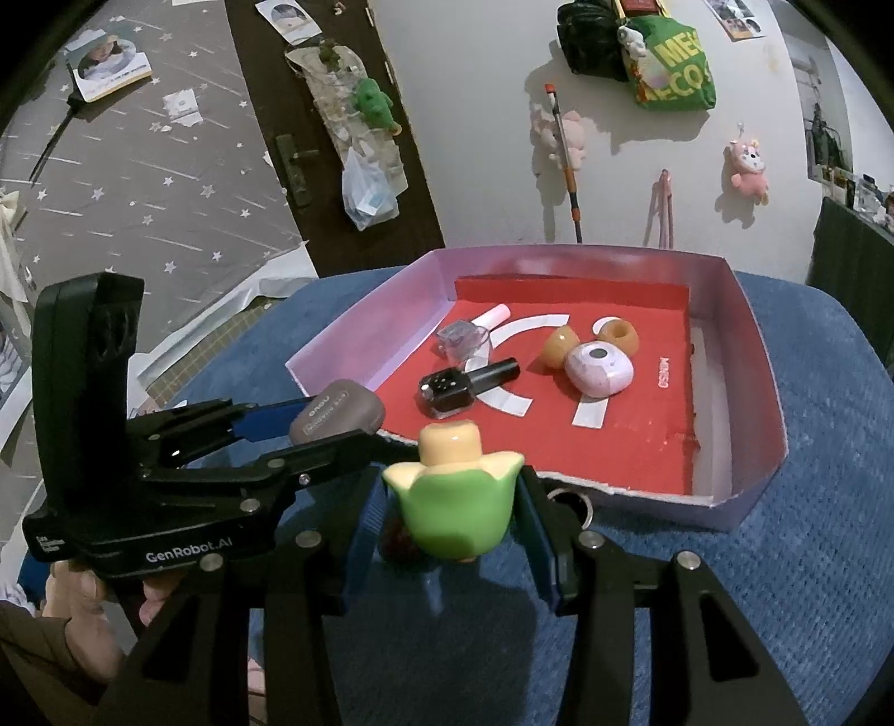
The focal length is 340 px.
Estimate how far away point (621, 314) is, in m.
0.292
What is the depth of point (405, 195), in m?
1.318
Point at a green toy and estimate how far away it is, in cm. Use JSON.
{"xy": [454, 497], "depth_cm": 10.0}
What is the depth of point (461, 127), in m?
1.175
